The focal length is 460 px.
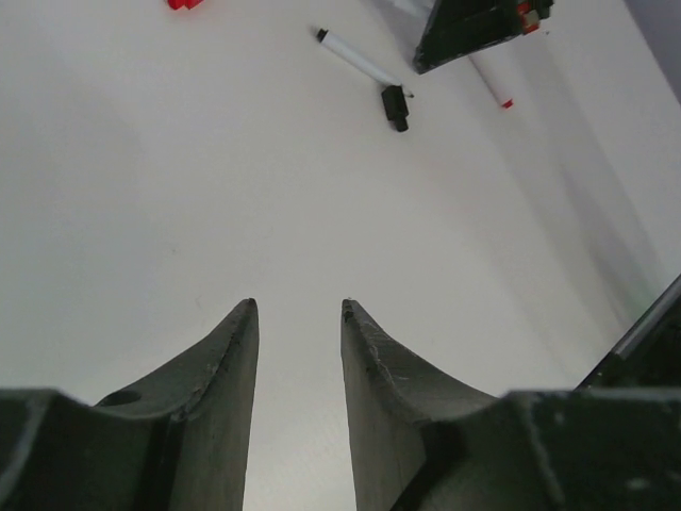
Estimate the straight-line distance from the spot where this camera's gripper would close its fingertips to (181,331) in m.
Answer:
0.12

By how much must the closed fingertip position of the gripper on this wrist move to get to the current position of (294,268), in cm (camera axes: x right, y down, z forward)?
(-1.5, -1.0, 13.2)

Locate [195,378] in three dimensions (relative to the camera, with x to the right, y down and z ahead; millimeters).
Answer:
(-27, 23, 83)

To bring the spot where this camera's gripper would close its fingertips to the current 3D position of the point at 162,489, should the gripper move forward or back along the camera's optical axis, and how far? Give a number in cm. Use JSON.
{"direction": "back", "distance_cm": 9.3}

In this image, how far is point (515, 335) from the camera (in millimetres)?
357

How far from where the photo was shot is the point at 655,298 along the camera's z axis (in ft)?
1.50

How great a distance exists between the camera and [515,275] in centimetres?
37.3

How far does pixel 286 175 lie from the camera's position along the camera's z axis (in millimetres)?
294

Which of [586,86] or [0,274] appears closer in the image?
[0,274]

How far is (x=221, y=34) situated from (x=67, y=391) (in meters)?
0.23

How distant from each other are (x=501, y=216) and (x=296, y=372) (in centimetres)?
21.7

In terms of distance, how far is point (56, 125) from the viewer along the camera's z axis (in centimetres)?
23.3

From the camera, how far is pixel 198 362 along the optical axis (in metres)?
0.09

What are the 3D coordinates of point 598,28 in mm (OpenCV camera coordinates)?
(283, -250, 525)

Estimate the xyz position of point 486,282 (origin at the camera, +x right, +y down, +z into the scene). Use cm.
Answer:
(11.0, 2.1, 35.6)

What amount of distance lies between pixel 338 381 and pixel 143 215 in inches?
5.90

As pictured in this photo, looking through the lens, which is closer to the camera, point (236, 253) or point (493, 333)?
point (236, 253)

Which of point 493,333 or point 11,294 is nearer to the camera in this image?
point 11,294

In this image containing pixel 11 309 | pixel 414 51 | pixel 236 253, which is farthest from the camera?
pixel 414 51

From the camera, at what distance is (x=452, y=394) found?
7.6 cm

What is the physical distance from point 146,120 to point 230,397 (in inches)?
8.61

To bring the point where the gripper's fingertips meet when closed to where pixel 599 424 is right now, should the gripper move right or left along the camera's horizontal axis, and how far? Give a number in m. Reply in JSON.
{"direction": "right", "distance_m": 0.033}

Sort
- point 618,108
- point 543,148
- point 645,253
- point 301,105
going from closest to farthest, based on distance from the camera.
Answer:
point 301,105 → point 543,148 → point 645,253 → point 618,108

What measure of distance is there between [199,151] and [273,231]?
6.6cm

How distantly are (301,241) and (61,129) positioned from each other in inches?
5.86

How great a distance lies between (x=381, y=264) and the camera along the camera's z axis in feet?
1.03

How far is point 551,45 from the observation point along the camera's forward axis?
0.47 meters
